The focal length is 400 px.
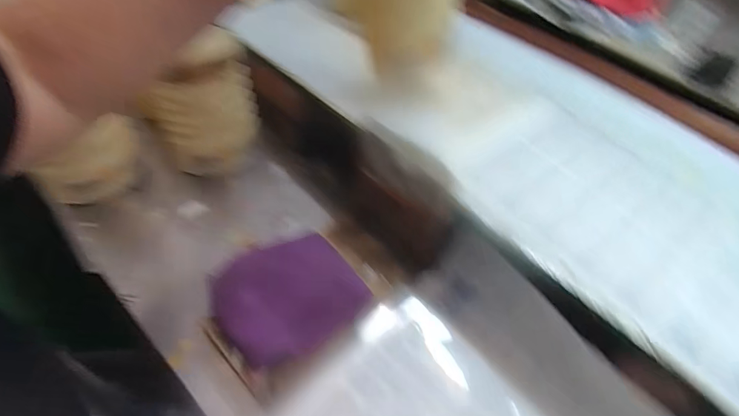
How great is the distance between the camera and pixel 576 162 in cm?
45.0

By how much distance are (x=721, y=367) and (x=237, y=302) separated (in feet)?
1.355

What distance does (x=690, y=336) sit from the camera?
33.4 cm

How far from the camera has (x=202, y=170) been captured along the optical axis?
53.5cm

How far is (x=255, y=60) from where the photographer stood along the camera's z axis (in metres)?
0.510

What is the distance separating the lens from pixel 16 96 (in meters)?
0.275

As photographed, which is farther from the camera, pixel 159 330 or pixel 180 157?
pixel 180 157

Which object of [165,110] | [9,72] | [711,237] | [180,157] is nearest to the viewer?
[9,72]

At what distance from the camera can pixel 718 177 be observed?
1.519 feet

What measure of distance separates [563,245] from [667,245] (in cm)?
10.2

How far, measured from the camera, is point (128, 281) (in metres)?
0.451

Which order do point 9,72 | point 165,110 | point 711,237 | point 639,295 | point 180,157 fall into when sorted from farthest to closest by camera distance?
point 180,157
point 165,110
point 711,237
point 639,295
point 9,72

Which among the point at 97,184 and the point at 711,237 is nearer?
the point at 711,237

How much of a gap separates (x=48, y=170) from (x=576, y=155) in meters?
0.595

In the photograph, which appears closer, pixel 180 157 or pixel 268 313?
pixel 268 313

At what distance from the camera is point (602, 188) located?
432 mm

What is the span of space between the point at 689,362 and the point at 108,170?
61.2 centimetres

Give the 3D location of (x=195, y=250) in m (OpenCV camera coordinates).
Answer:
(-0.208, 0.050, 0.483)

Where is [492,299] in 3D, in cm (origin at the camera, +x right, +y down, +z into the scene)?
(13.4, 10.0, 44.1)

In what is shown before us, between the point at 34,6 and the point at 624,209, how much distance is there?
0.724 meters

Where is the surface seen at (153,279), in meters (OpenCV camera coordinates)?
(-0.244, 0.081, 0.456)

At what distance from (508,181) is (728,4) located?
1.806 ft

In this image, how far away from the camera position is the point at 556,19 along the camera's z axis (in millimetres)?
630
